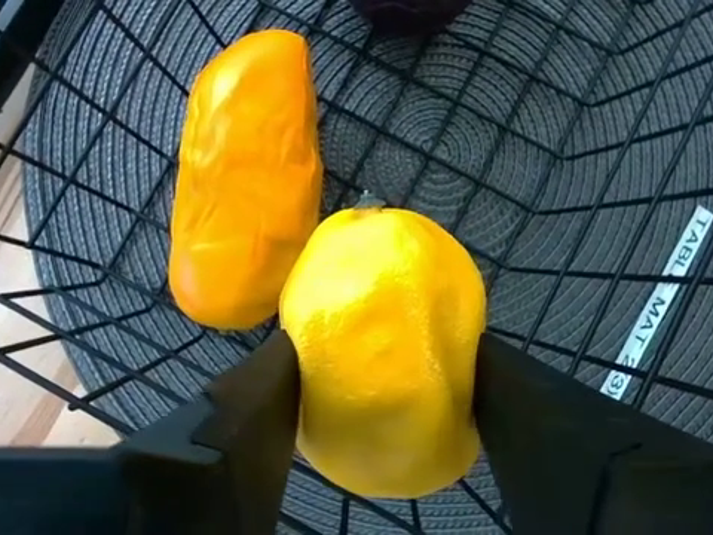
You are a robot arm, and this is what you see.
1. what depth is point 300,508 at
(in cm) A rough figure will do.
21 centimetres.
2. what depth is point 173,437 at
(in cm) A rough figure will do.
6 centimetres.
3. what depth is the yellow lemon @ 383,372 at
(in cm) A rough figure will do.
9 centimetres.
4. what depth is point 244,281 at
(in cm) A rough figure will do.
17 centimetres.
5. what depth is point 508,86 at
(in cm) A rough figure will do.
23 centimetres.
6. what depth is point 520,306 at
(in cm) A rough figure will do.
21 centimetres.
